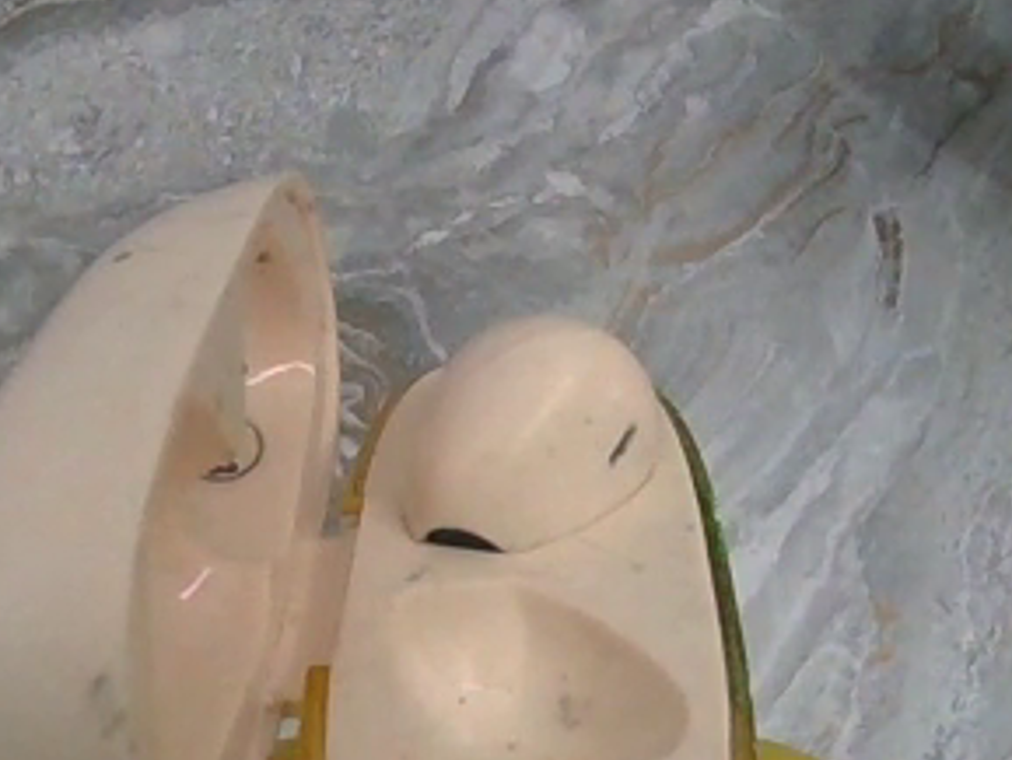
> First claim: the lid is not nearer the camera than the pale whitish-beige earbud near 541,422. Second claim: the pale whitish-beige earbud near 541,422 is not nearer the camera than the lid. Which is accurate, the first claim or the second claim?
the second claim
> Which way would a fan aimed from the lid at the pale whitish-beige earbud near 541,422 push the air, left or right as seen by the camera?
right
> From the camera's view, which side of the lid should I push, right or left, to slide it away from the pale whitish-beige earbud near 541,422?
right
> If this were one lens of a stereo pair, which would show the smaller disparity between left and right images: the pale whitish-beige earbud near 541,422 or the lid?
the pale whitish-beige earbud
